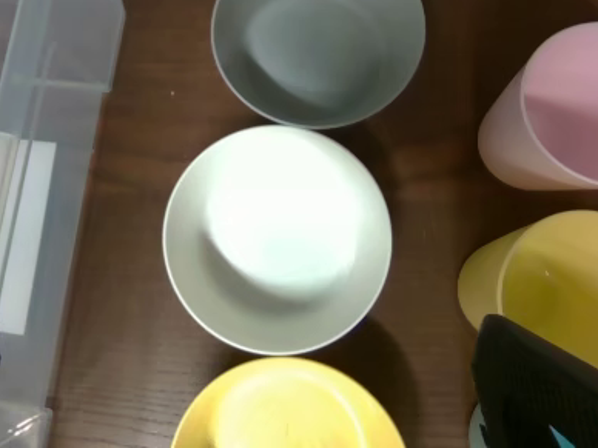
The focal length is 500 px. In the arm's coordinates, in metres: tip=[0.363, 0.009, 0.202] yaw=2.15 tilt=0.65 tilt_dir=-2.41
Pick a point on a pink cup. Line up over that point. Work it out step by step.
Pink cup: pixel (595, 119)
Spot straight below the gripper: (268, 303)
Offset right in the picture ~ 0.181 m
Offset up in the picture ~ 0.100 m
Picture right, in the arm's axes = (cos(yaw), sin(yaw)) = (cos(2.15), sin(2.15)) = (-0.547, 0.837)
Picture up, in the arm's axes = (-sin(yaw), cos(yaw)) = (-0.837, -0.547)
Move = offset right * picture right + offset up * picture up = 0.181 * (-0.547, 0.837) + 0.100 * (-0.837, -0.547) = (-0.183, 0.097) m
Goal = tip + move = (0.363, 0.009) + (-0.183, 0.097) = (0.180, 0.106) m
Distance to move = sqrt((-0.183)**2 + 0.097**2) = 0.207 m
Lined up already (within 0.02 m)? 0.207 >= 0.02, so no
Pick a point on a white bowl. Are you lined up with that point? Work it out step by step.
White bowl: pixel (278, 230)
Spot straight below the gripper: (268, 303)
Offset right in the picture ~ 0.005 m
Offset up in the picture ~ 0.043 m
Picture right, in the arm's axes = (cos(yaw), sin(yaw)) = (cos(2.15), sin(2.15)) = (-0.547, 0.837)
Picture up, in the arm's axes = (-sin(yaw), cos(yaw)) = (-0.837, -0.547)
Move = offset right * picture right + offset up * picture up = 0.005 * (-0.547, 0.837) + 0.043 * (-0.837, -0.547) = (-0.039, -0.019) m
Goal = tip + move = (0.363, 0.009) + (-0.039, -0.019) = (0.324, -0.010) m
Distance to move = sqrt((-0.039)**2 + (-0.019)**2) = 0.043 m
Lined up (within 0.02 m)? 0.043 >= 0.02, so no
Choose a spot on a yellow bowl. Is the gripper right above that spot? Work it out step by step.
Yellow bowl: pixel (284, 402)
Spot straight below the gripper: (268, 303)
Offset right in the picture ~ 0.008 m
Offset up in the picture ~ -0.055 m
Picture right, in the arm's axes = (cos(yaw), sin(yaw)) = (cos(2.15), sin(2.15)) = (-0.547, 0.837)
Picture up, in the arm's axes = (-sin(yaw), cos(yaw)) = (-0.837, -0.547)
Move = offset right * picture right + offset up * picture up = 0.008 * (-0.547, 0.837) + (-0.055) * (-0.837, -0.547) = (0.042, 0.037) m
Goal = tip + move = (0.363, 0.009) + (0.042, 0.037) = (0.405, 0.046) m
Distance to move = sqrt(0.042**2 + 0.037**2) = 0.056 m
Lined up (within 0.02 m)? 0.056 >= 0.02, so no
